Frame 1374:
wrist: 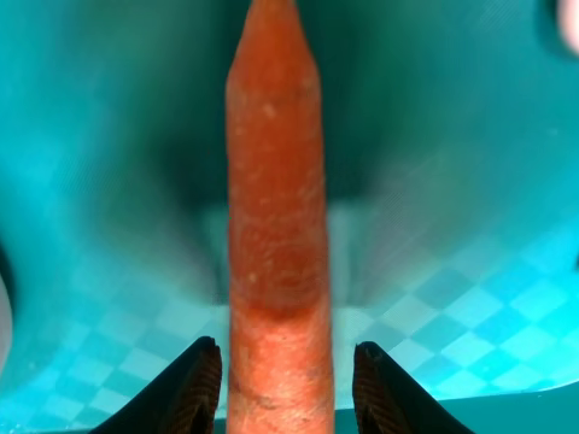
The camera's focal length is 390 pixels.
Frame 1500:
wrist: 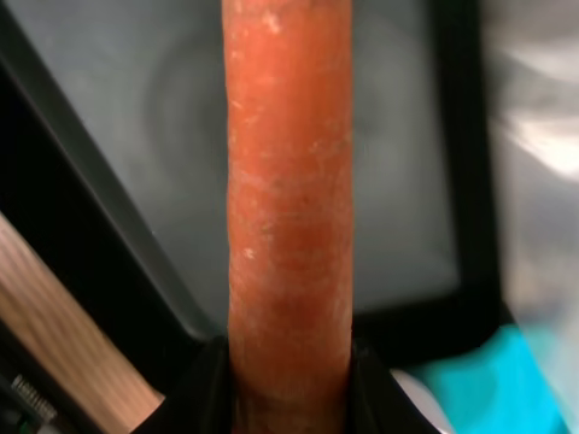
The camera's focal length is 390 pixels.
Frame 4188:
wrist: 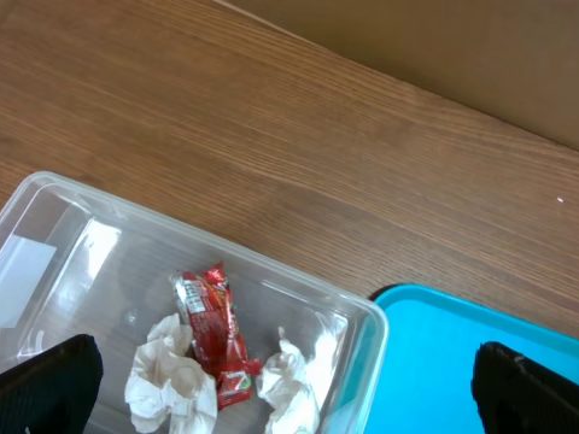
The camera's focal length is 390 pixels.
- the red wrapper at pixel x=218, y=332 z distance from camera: 13.9 inches
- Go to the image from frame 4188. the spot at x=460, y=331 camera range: 15.3 inches
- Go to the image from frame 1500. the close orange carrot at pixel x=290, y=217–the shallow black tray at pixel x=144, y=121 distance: 5.3 inches
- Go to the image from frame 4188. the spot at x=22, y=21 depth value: 18.9 inches
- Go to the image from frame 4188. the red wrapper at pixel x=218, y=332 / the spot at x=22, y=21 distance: 17.9 inches
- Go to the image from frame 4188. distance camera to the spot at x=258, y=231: 16.4 inches
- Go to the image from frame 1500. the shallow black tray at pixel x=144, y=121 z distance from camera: 7.0 inches
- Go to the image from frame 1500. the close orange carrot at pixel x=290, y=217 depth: 2.8 inches
